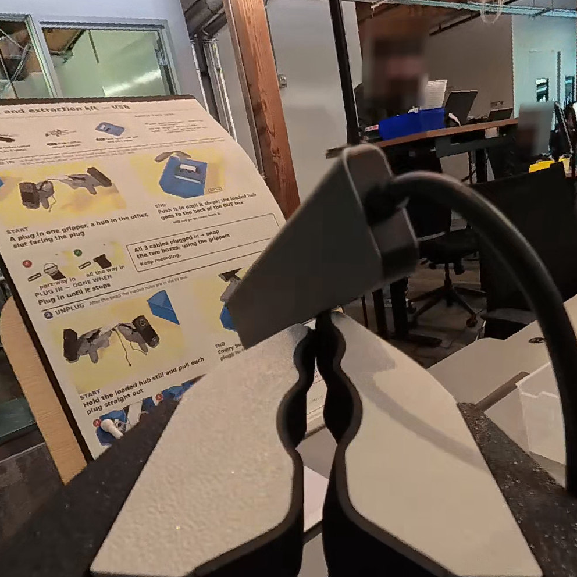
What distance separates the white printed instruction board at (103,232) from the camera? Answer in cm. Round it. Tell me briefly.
Measured from the camera, the white printed instruction board at (103,232) is 47 centimeters away.
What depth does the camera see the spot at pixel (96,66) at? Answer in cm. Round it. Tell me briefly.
Looking through the camera, the spot at pixel (96,66) is about 452 centimeters away.
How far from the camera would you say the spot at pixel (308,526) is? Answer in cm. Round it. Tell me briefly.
From where the picture was taken, the spot at pixel (308,526) is about 52 centimeters away.
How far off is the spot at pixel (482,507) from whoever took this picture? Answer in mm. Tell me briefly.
The spot at pixel (482,507) sits 67 millimeters from the camera.
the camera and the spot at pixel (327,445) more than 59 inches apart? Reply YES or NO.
NO
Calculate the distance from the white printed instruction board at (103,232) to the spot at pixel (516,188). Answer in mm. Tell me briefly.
Straight-line distance, the white printed instruction board at (103,232) to the spot at pixel (516,188): 1504 millimeters.
